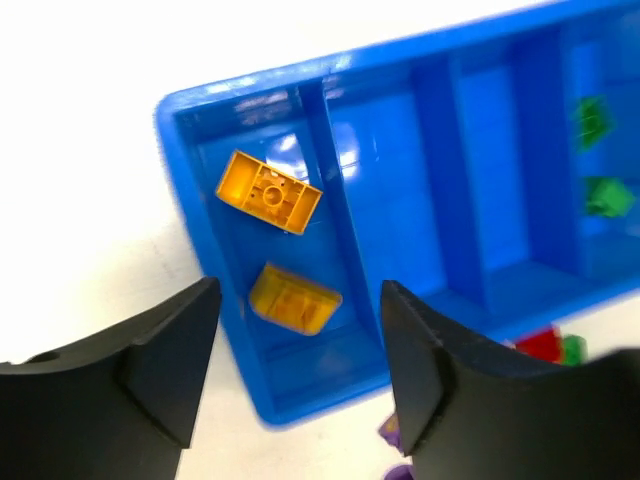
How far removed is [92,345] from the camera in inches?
3.30

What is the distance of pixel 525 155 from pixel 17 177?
370mm

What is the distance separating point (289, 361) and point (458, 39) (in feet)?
0.764

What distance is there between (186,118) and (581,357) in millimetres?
410

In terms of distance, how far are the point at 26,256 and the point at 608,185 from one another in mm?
439

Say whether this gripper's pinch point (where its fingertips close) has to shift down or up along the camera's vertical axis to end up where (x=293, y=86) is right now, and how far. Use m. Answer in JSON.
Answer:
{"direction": "up", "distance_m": 0.097}

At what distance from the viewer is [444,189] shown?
0.291 m

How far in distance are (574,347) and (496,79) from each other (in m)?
0.263

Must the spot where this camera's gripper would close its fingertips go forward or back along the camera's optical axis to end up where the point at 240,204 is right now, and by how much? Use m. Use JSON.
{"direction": "forward", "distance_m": 0.103}

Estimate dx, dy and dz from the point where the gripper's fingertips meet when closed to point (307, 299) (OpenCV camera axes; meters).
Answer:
(0.002, 0.022, 0.126)

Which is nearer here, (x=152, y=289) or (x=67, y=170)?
(x=67, y=170)

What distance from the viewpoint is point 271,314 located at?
277mm

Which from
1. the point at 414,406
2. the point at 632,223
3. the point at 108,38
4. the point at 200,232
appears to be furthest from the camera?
the point at 632,223

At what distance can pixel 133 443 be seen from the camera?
0.265 ft

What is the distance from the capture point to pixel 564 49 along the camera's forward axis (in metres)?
0.250

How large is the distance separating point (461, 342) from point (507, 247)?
28.9 cm

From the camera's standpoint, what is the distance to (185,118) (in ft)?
0.660

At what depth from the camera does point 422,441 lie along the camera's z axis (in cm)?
9.3

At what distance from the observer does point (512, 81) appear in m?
0.301

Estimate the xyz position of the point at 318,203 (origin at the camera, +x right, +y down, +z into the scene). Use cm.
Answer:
(0.5, -3.0, 29.5)

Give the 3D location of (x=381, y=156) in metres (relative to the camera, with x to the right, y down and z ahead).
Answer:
(0.052, -0.066, 0.298)

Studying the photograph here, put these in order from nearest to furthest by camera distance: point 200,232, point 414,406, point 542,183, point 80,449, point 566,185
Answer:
point 80,449
point 414,406
point 200,232
point 566,185
point 542,183

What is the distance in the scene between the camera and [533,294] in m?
0.288

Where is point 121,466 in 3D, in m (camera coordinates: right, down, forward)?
(-0.039, 0.045, 0.079)

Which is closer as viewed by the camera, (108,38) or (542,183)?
(108,38)

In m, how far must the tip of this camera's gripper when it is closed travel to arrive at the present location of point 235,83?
0.109

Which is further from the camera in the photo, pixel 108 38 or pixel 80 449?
pixel 108 38
